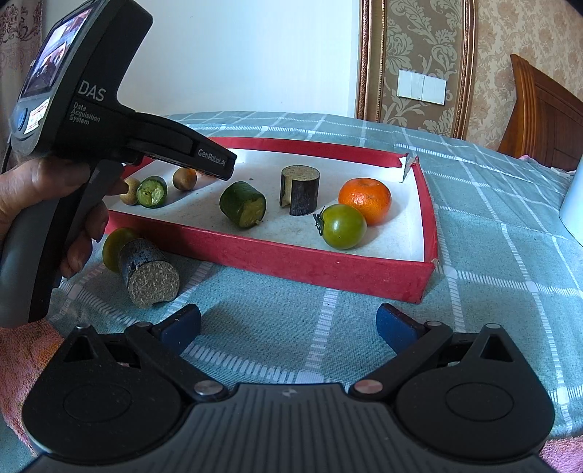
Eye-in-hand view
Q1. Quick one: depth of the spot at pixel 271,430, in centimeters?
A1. 4.3 cm

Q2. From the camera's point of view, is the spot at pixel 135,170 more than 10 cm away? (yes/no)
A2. yes

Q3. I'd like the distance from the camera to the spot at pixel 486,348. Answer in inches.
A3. 2.7 in

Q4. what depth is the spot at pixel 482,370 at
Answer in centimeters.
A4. 5.3 cm

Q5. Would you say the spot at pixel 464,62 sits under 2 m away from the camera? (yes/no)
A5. yes

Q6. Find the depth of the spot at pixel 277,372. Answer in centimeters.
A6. 12.6 cm

